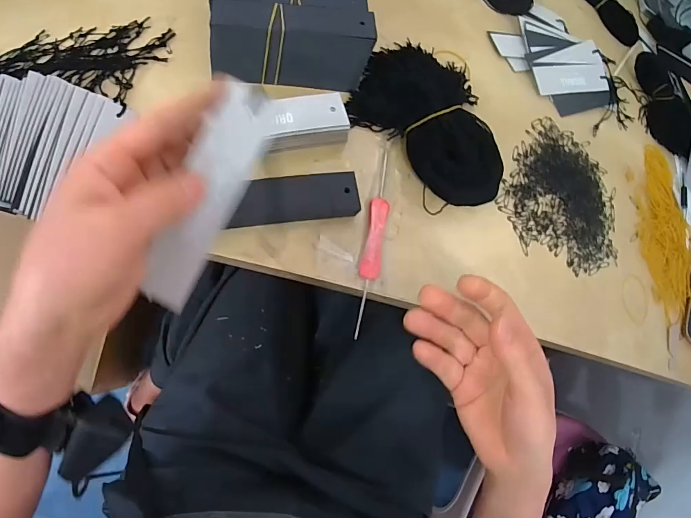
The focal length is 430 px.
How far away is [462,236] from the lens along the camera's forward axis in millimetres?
353

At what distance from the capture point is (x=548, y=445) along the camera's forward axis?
0.252m

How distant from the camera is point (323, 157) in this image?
0.343 m

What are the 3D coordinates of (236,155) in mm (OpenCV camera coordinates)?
(-54, -54, 212)

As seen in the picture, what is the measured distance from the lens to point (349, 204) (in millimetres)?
317

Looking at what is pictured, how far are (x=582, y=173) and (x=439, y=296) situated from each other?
0.852 ft

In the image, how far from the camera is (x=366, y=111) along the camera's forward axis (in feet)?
1.189

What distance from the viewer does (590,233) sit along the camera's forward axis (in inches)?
15.24

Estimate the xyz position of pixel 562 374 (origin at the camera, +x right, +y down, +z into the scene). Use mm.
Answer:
(566, 265, 953)

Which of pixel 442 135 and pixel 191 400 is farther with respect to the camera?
pixel 191 400

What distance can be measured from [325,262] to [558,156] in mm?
281

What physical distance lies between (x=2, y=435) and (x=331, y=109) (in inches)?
12.43

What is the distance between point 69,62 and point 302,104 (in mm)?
232

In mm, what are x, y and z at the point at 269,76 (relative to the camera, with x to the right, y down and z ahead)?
(-56, -156, 336)

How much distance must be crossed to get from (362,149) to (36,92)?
0.289 meters

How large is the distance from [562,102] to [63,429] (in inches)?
21.33

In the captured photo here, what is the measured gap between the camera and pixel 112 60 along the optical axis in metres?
0.321

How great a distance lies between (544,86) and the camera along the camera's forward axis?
411mm

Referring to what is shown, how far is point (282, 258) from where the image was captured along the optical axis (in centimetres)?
31.5
